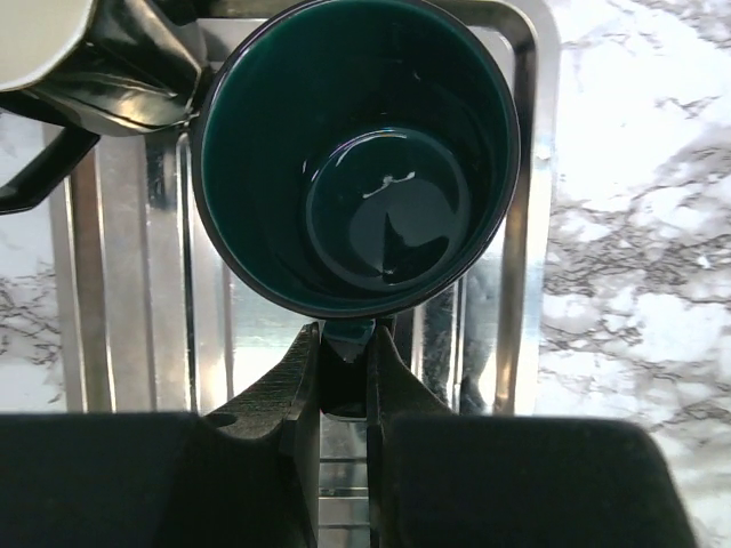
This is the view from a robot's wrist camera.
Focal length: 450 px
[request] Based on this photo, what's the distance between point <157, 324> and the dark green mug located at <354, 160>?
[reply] ~15.9 centimeters
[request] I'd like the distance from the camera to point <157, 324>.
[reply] ~24.9 centimeters
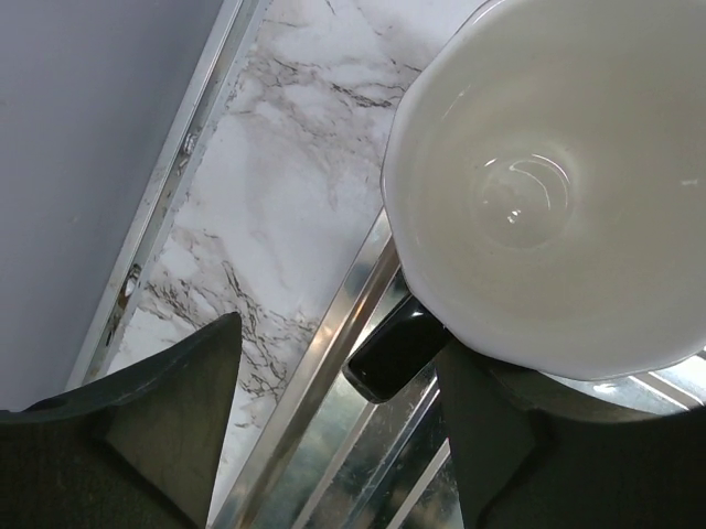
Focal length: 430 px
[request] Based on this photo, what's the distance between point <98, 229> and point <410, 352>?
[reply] ~22.7 centimeters
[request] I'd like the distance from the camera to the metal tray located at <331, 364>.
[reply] ~22.7 centimeters
